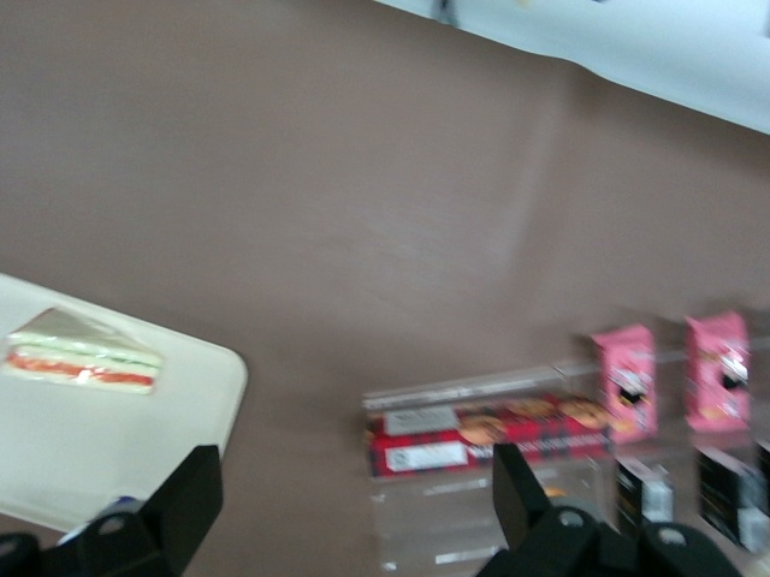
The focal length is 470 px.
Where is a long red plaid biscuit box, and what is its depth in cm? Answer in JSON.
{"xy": [439, 438], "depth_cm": 44.5}
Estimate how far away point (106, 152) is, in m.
0.554
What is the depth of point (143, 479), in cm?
55.4
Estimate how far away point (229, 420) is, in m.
0.554
